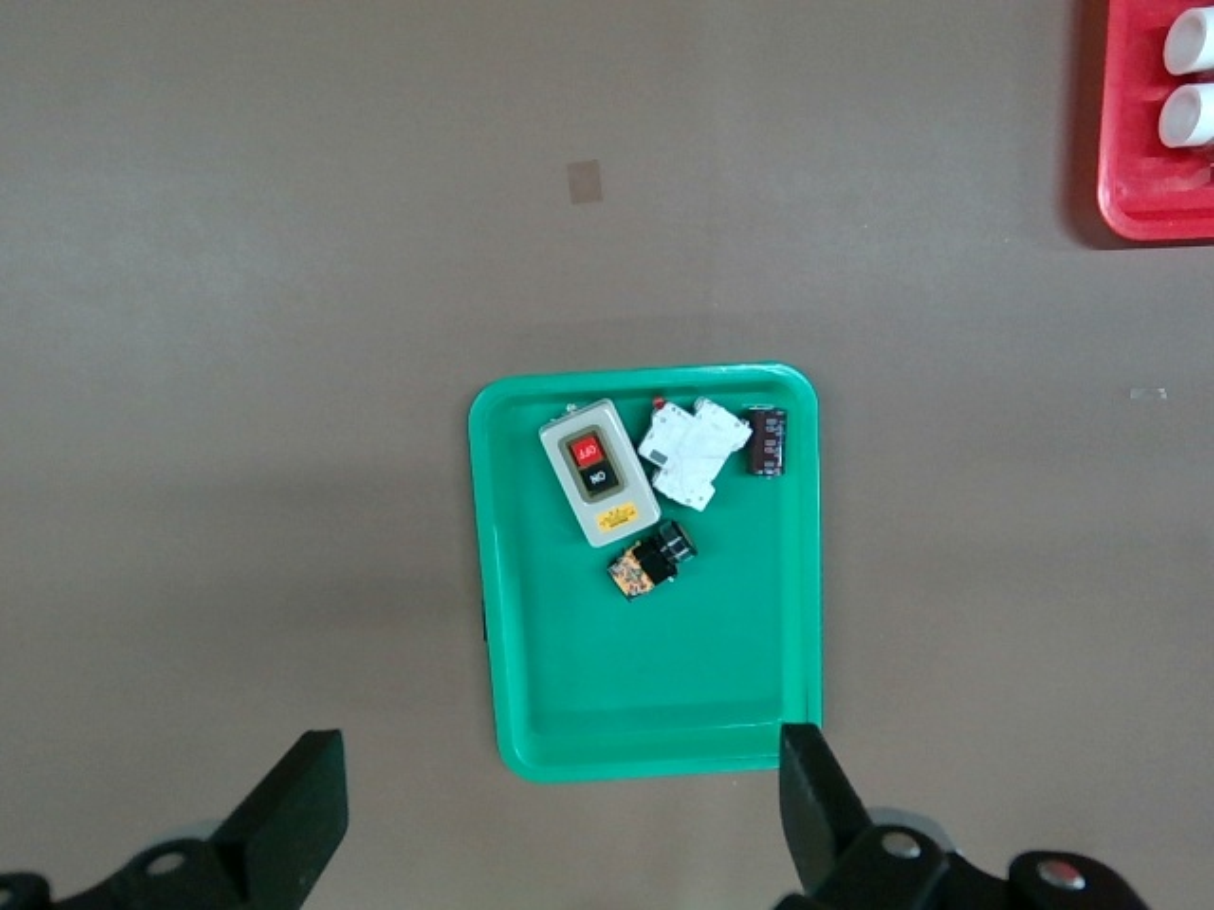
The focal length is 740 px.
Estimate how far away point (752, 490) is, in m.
0.587
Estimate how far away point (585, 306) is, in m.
0.563
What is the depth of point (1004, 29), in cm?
53.3
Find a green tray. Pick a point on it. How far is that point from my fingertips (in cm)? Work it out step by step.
Where the fingertips would meet: at (566, 741), depth ≈ 16.4 cm
Green tray: at (655, 730), depth ≈ 62.1 cm
Forward = object depth − fingertip depth = 62.1 − 16.4 = 45.7 cm
Right of the fingertips ≈ 4.6 cm
Down from the fingertips ≈ 16.4 cm
Straight-line distance = √(forward² + right² + down²) = √(45.7² + 4.6² + 16.4²) = 48.8 cm
